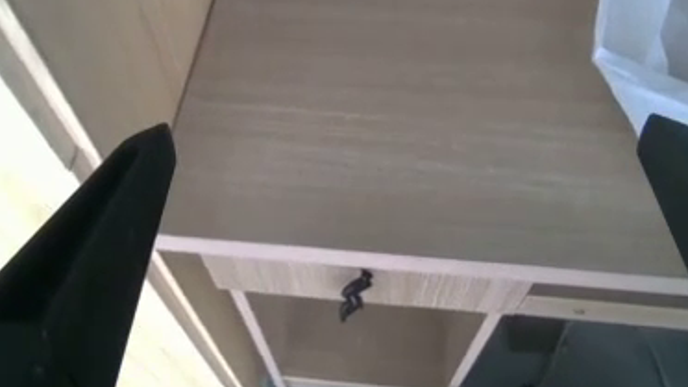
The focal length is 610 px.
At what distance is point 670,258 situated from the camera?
0.46 metres

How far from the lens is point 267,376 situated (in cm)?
104.6

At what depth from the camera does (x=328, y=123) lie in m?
0.52

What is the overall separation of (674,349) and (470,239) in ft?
2.74

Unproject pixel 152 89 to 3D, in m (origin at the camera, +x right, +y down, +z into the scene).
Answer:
(-0.144, -0.077, 0.460)

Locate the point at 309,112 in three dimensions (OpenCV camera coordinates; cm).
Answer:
(-3.0, -6.8, 52.2)

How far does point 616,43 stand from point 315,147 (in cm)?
24.8

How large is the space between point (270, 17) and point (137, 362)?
45.4cm

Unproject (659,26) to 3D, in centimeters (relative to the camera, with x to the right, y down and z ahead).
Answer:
(26.0, -13.7, 50.3)

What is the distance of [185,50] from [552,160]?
32.2 cm

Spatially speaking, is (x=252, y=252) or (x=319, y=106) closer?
(x=252, y=252)

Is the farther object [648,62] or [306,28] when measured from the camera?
[306,28]

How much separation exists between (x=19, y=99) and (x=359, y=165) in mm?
257

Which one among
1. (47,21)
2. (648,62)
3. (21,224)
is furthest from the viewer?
(648,62)

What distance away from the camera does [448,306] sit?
57.5 centimetres

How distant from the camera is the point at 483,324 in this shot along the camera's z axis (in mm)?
662

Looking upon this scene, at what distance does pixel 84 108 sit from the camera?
36.0cm

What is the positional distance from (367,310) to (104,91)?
72.7cm

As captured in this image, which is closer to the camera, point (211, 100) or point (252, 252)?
point (252, 252)

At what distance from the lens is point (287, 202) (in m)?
0.48

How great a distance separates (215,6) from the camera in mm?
588

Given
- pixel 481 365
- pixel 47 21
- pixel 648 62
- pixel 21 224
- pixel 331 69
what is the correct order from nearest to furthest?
pixel 47 21 < pixel 21 224 < pixel 648 62 < pixel 331 69 < pixel 481 365

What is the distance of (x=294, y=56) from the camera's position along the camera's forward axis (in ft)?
1.82
